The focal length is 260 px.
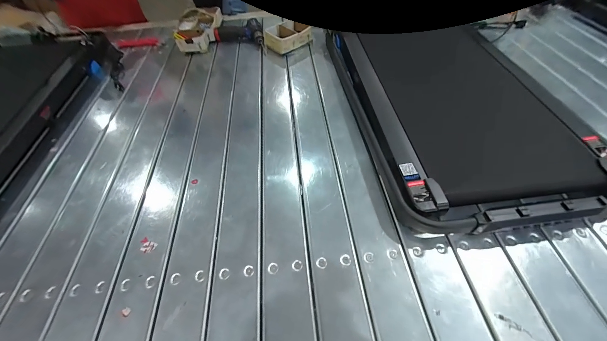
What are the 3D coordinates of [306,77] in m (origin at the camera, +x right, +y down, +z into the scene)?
(0.010, -0.356, 1.004)

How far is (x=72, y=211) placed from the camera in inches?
27.07

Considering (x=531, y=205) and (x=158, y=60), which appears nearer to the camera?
(x=531, y=205)

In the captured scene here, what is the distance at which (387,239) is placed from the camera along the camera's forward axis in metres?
0.569

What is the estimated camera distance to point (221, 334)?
1.557 feet

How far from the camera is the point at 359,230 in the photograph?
0.584 meters

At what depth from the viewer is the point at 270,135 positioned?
800mm

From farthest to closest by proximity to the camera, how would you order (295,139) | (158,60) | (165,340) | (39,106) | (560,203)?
(158,60), (39,106), (295,139), (560,203), (165,340)

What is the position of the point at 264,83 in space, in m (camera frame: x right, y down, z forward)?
(-0.147, -0.326, 0.989)

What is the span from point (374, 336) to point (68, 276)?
0.630 meters

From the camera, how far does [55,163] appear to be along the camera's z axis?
2.589ft

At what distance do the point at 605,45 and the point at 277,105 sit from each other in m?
1.405

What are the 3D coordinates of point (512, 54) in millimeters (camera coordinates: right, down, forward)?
(825, -460, 1040)

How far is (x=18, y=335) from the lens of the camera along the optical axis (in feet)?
1.626

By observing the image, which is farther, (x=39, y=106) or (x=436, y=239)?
(x=39, y=106)

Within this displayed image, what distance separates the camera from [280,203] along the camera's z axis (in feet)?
2.114

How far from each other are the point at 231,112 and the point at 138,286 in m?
0.570

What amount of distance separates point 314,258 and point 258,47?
97.8cm

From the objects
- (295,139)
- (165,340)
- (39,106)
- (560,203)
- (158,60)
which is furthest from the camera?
(158,60)

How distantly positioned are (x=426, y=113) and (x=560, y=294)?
1.656 feet

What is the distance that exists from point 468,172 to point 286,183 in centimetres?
48.1

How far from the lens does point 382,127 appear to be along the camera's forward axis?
70.0 cm

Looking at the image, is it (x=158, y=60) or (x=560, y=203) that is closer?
(x=560, y=203)
